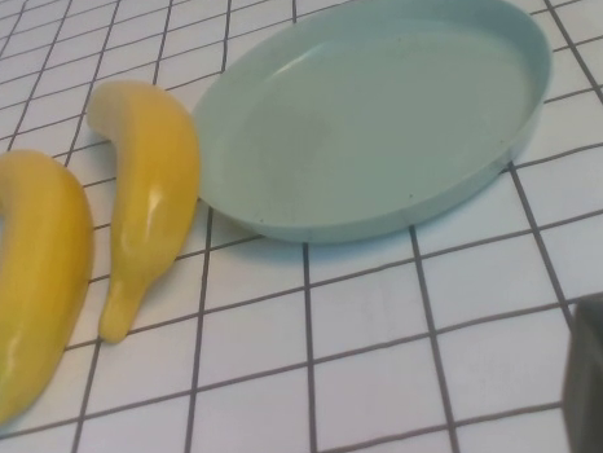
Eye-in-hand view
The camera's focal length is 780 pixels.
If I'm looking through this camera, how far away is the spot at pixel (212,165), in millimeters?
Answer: 428 mm.
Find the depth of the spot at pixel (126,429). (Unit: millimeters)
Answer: 320 mm.
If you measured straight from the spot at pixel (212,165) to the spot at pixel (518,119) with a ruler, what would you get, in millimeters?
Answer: 163 mm.
